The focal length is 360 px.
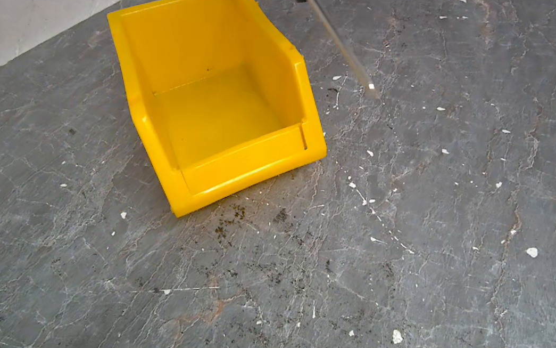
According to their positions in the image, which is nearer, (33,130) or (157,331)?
(157,331)

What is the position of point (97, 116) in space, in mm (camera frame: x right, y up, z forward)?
(-183, 52, 378)

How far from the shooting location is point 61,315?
0.793ft

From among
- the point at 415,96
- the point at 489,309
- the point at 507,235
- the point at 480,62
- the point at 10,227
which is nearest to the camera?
the point at 489,309

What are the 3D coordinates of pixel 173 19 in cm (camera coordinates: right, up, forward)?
(-9.6, 13.0, 34.7)

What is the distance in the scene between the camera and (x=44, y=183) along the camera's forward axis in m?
0.32

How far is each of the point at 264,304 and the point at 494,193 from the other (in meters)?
0.19

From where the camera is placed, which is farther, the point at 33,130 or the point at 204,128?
the point at 33,130

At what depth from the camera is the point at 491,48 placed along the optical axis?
1.289 feet

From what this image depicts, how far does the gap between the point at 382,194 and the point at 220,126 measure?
0.532ft

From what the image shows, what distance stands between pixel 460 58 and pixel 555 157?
0.471 feet

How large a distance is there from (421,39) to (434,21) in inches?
1.61

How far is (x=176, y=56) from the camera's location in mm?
369

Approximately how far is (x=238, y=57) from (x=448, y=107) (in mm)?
215

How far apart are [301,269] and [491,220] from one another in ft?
0.48

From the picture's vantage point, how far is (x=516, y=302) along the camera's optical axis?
218 millimetres

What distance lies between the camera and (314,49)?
1.379ft

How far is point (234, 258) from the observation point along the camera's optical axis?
0.26 meters

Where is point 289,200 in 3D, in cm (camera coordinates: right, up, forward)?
(1.0, -2.1, 28.7)

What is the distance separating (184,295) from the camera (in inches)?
9.54

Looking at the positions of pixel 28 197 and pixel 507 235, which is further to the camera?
pixel 28 197

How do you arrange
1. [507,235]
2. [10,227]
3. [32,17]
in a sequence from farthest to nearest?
[32,17], [10,227], [507,235]

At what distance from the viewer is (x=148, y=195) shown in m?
0.30
